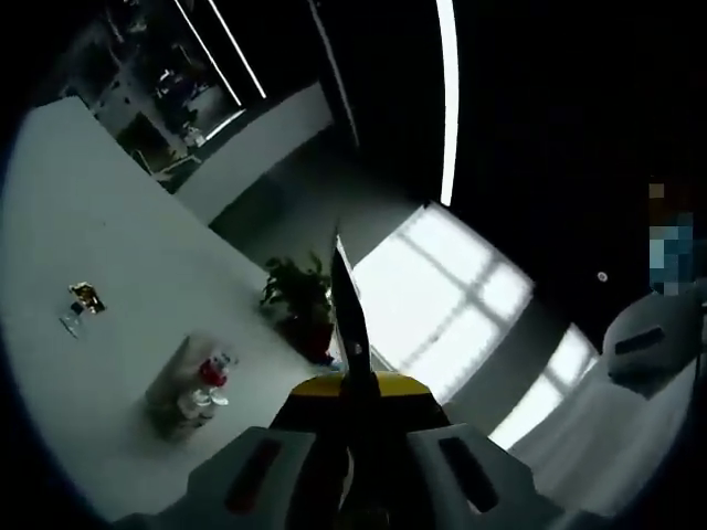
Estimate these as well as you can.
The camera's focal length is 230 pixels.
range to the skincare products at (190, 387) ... 20.5 centimeters
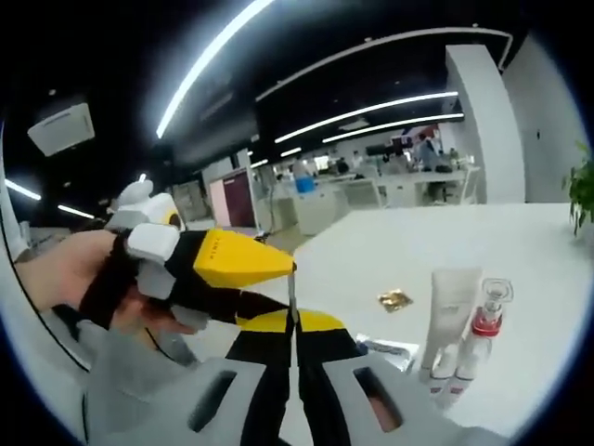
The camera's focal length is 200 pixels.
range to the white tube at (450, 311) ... 13.8 centimeters
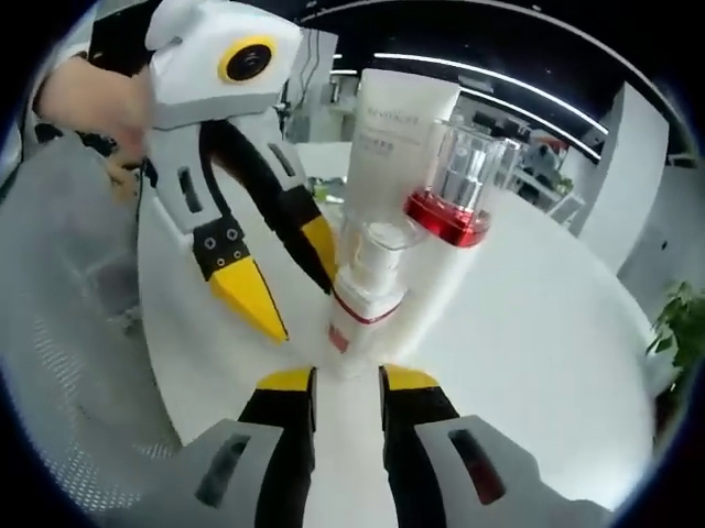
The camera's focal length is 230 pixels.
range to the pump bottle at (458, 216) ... 8.8 centimeters
